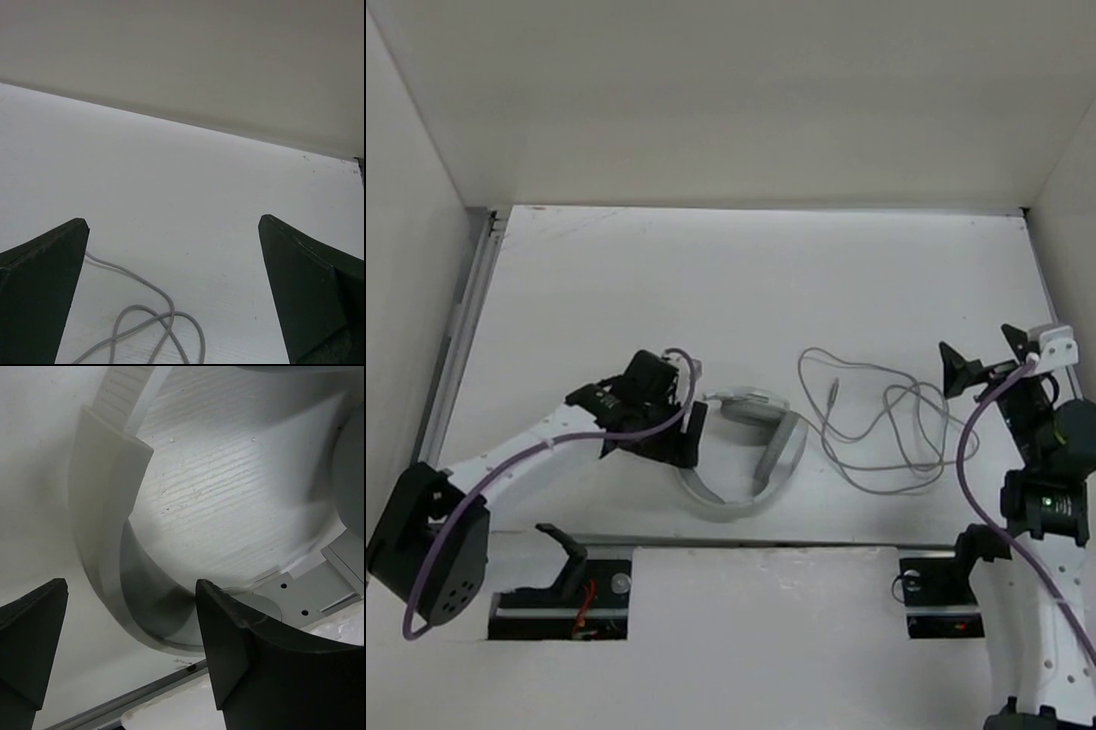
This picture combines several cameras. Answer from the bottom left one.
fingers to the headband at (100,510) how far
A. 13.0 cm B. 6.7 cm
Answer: B. 6.7 cm
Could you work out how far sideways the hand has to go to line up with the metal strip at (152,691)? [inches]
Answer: right: 0.4 in
